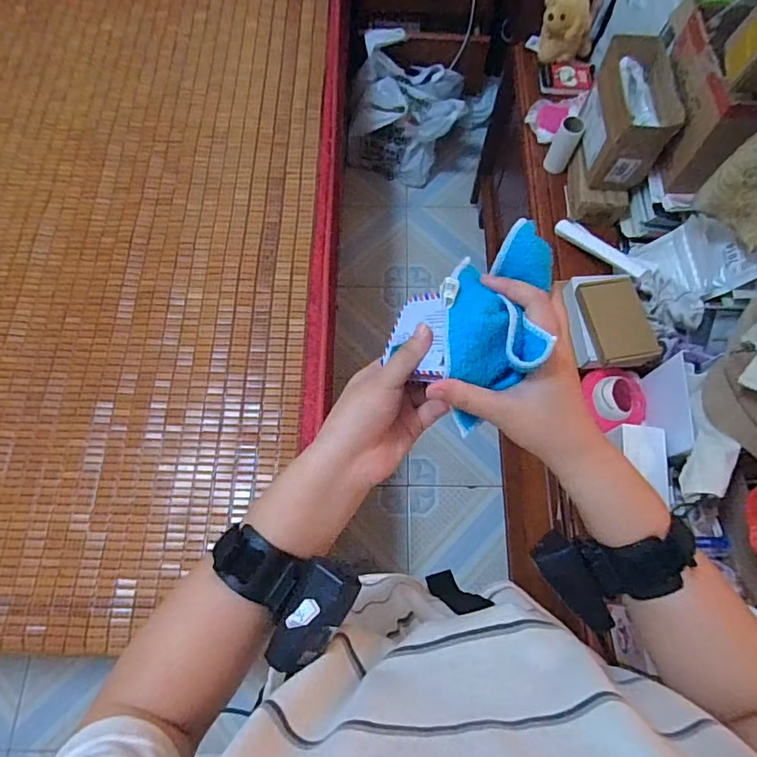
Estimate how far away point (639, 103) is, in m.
0.81
